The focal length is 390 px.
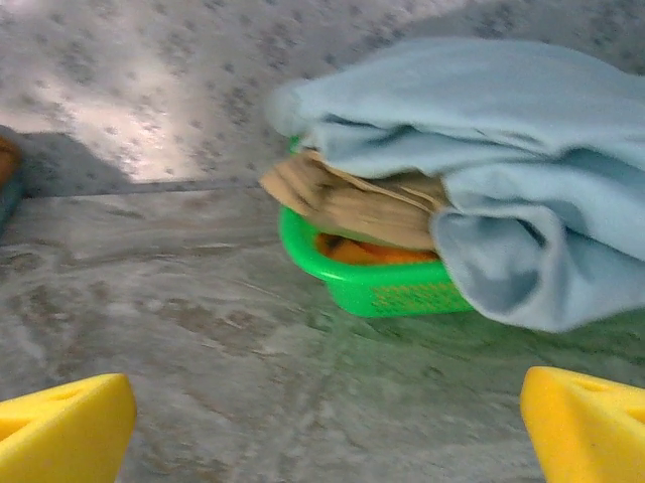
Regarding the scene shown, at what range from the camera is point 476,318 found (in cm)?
34.2

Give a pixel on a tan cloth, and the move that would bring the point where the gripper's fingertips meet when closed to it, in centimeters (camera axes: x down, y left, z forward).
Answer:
(353, 206), offset (-6.3, -2.1, 21.0)

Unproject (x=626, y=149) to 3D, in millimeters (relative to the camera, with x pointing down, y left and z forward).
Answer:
(-51, -167, 215)

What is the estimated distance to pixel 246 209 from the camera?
0.485m

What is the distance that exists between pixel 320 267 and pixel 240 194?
265 mm

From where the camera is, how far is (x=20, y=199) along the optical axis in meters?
0.543

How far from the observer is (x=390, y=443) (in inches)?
10.76

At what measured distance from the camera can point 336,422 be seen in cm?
28.7

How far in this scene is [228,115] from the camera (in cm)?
47.9

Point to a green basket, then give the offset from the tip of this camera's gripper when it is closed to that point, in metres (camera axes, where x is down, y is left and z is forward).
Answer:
(373,282), offset (-0.008, -0.032, 0.173)

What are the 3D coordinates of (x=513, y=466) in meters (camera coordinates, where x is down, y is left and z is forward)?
(0.148, -0.125, 0.256)

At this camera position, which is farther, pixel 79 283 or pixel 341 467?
pixel 79 283

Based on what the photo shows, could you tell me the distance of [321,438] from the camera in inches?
11.00

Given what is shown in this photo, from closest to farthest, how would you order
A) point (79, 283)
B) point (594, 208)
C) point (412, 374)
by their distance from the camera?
point (594, 208)
point (412, 374)
point (79, 283)

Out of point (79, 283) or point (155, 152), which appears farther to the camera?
point (155, 152)

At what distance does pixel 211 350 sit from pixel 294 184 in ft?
0.529

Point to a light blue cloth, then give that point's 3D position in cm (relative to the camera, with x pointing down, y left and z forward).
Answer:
(484,131), at (-6.8, -9.8, 23.9)

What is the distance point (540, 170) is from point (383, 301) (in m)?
0.149

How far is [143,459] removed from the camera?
279 mm

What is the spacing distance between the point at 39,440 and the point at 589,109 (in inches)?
11.02
